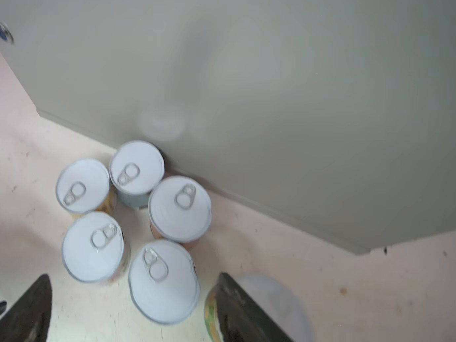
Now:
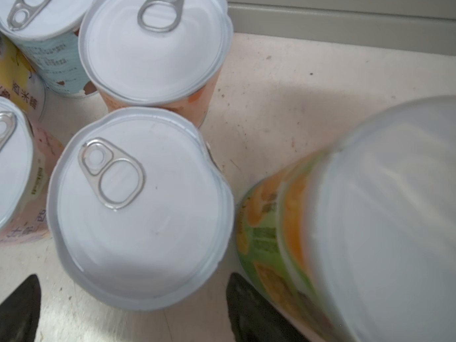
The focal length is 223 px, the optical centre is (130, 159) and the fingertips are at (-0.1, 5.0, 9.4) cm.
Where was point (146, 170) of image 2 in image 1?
[169, 268]
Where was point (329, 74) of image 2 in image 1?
[265, 233]
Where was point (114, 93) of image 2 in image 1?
[160, 230]
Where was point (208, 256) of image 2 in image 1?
[187, 310]
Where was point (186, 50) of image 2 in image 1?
[192, 220]
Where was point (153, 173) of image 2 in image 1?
[171, 270]
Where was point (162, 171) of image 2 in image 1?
[175, 270]
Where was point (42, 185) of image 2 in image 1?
[121, 261]
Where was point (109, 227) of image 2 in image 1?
[151, 288]
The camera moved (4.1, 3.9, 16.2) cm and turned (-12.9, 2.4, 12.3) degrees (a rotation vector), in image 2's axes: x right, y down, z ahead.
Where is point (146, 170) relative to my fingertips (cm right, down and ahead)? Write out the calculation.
Match in image 1: (169, 268)
Lens distortion: small, but non-square pixels can throw off triangulation
Depth ≈ 9.3 cm
Right of the camera = (x - centre x) * depth / focal length = (146 - 130) * 9.3 / 223 = 0.7 cm
Down from the camera = (y - centre y) * depth / focal length = (170 - 159) * 9.3 / 223 = 0.5 cm
From the fingertips = (right, down, depth) - fingertips = (0.7, 0.5, 9.3) - (-0.1, 5.0, 9.4) = (0.8, -4.5, -0.1) cm
Between the fingers? no
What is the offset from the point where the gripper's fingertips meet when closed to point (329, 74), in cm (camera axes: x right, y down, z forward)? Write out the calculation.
Match in image 1: (265, 233)
Lens distortion: small, but non-square pixels can throw off triangulation
Depth ≈ 15.0 cm
Right of the camera ≈ 13.5 cm
Down from the camera ≈ -5.4 cm
From the fingertips = (right, down, depth) - fingertips = (13.5, -5.4, 15.0) - (-0.1, 5.0, 9.4) = (13.6, -10.4, 5.6) cm
Between the fingers? no
